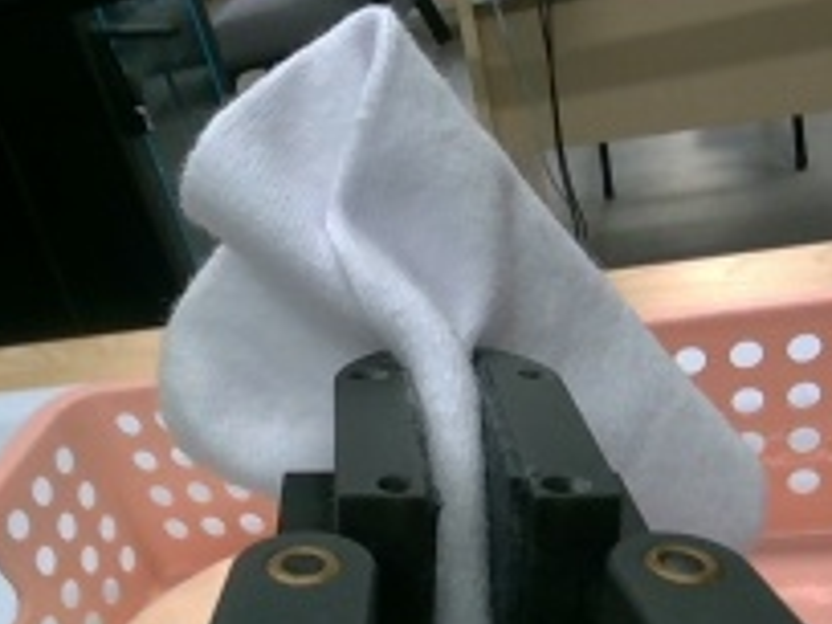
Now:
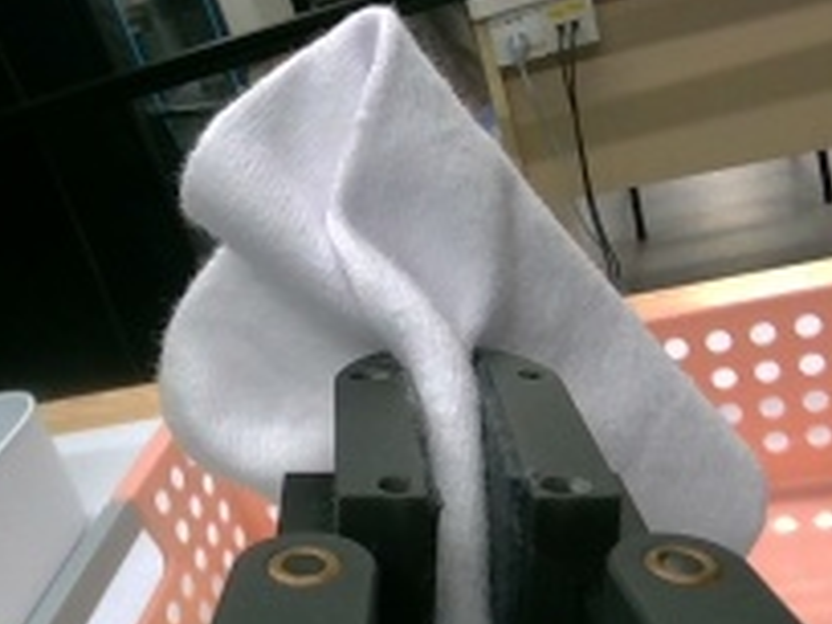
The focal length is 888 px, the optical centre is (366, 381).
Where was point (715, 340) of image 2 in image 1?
[742, 353]
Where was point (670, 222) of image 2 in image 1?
[638, 180]
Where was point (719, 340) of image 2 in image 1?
[748, 353]
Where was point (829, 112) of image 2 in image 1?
[815, 74]
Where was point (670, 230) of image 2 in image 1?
[637, 189]
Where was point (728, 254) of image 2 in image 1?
[695, 219]
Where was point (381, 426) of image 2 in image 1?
on the gripper
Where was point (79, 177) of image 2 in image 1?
[10, 97]
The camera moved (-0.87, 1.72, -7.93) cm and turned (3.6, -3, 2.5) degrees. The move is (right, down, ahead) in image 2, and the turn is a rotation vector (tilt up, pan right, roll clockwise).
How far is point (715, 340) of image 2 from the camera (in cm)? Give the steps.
Same point in image 1: (742, 353)
Lens distortion: small
With the camera's turn undone = (742, 353) rotated by (-3.6, 3, -2.5) degrees = (797, 391)
Disparity in x = 797 - 715 = 82 px
Pixels from centre = 797 - 366 = 431 px
Depth = (focal length × move right - pixels from centre × move ahead) / disparity = (888 × (-0.87) - 431 × (-7.93)) / 82 = (-772.56 - (-3417.83)) / 82 = 2645.27 / 82 = 32.3 cm
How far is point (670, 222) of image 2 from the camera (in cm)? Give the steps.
Same point in image 1: (638, 180)
Lens distortion: small
With the camera's turn undone = (638, 180) rotated by (-3.6, 3, -2.5) degrees = (678, 222)
Disparity in x = 678 - 670 = 8 px, too small to triangulate
Depth by eye ≈ 220.6 cm
